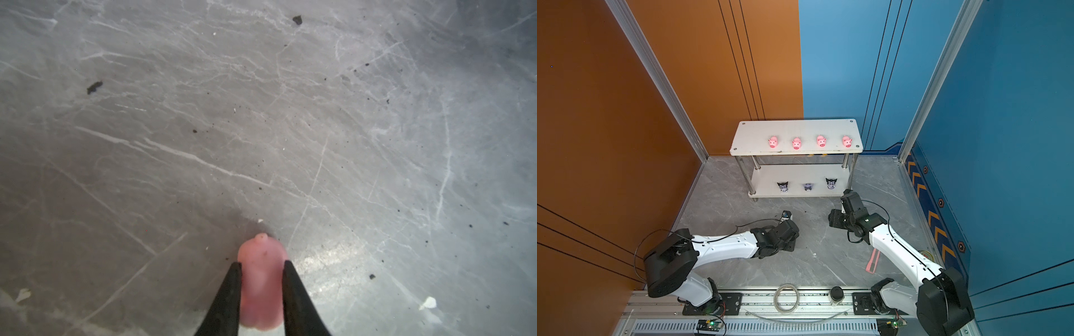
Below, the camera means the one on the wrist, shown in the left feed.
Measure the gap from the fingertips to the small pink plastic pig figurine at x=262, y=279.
0.5 centimeters

